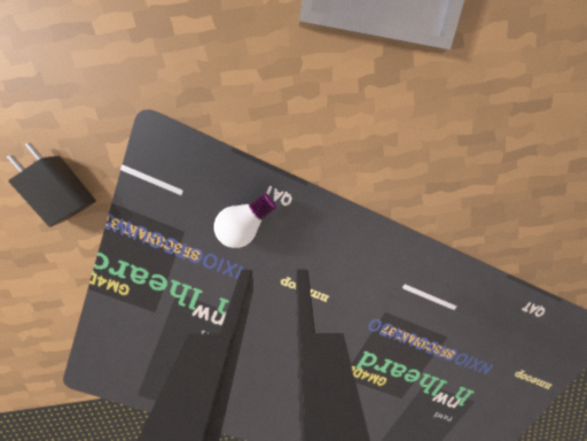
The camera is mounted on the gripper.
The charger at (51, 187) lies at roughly 0.22 m from the camera.
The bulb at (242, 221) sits 0.22 m from the camera.
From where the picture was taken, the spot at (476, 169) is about 0.24 m away.
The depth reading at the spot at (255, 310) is 0.28 m.
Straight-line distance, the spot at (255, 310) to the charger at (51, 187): 0.20 m.
